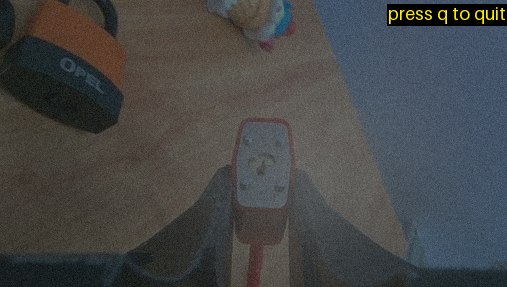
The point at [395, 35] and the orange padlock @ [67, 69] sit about 46.4 centimeters from each other.
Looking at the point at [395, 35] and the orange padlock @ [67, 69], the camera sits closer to the orange padlock @ [67, 69].
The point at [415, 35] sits 52.1 centimeters from the camera.
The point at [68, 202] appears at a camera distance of 17.3 centimeters.
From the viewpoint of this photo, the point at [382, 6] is 52.8 centimeters away.
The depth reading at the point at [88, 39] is 17.7 centimeters.
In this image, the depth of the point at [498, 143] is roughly 51.5 centimeters.
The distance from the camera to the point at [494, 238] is 55.2 centimeters.
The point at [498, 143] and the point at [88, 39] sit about 50.9 centimeters from each other.
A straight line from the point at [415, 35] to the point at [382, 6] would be 5.7 centimeters long.
